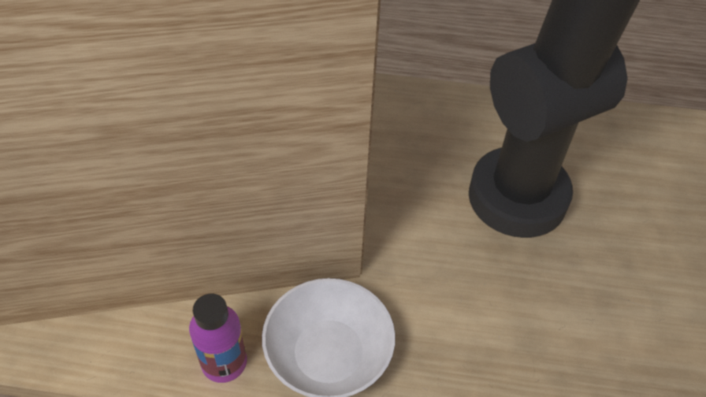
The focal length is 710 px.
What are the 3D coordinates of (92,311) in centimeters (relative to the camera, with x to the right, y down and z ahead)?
(-27.0, 11.7, 73.5)

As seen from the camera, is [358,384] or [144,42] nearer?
[144,42]

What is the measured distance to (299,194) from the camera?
25.25 inches

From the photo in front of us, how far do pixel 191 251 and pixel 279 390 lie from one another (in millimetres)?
160

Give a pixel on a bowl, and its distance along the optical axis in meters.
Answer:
(328, 338), 0.722 meters

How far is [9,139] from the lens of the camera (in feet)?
1.736

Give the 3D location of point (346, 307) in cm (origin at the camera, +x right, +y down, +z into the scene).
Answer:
(-0.7, 11.3, 73.3)

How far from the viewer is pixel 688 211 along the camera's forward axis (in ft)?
2.758

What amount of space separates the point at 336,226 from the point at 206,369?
18.5 cm

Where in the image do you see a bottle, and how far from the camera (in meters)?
[217,339], 0.632 meters

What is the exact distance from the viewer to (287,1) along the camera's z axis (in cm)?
47.5

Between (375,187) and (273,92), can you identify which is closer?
(273,92)

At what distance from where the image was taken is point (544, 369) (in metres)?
0.712

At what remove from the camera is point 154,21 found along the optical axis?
0.470m

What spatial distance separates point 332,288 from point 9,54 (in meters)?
0.381

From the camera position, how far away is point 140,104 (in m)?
0.525

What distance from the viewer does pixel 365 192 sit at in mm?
655

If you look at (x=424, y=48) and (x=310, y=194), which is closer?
(x=310, y=194)

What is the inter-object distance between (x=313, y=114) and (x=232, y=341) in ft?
0.740
